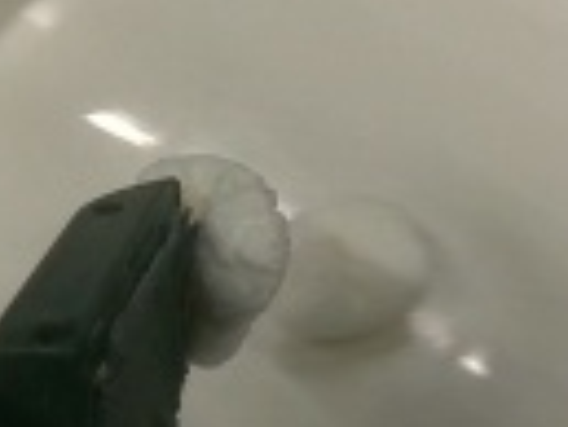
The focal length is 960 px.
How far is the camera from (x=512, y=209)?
0.170 m

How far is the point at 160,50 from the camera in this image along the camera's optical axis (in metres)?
0.191

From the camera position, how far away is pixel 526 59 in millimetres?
186

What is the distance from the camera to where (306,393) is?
155 mm

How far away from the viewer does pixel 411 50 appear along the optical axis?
188 millimetres

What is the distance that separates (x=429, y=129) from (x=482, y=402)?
53 mm

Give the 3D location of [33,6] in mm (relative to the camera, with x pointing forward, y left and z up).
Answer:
(195, 50, 42)

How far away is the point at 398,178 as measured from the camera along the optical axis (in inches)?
6.87

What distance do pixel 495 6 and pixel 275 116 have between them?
0.051m

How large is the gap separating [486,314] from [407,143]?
3.6cm

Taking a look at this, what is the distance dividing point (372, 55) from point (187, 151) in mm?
41

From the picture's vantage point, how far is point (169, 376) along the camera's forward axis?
9.0cm

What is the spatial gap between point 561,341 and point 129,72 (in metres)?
0.095

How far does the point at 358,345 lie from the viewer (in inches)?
6.26

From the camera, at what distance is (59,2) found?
0.197m

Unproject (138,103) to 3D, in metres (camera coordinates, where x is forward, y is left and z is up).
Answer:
(0.185, 0.028, 0.021)

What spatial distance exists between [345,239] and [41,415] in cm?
9.2

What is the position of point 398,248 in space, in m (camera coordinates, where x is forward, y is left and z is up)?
(0.159, -0.019, -0.006)
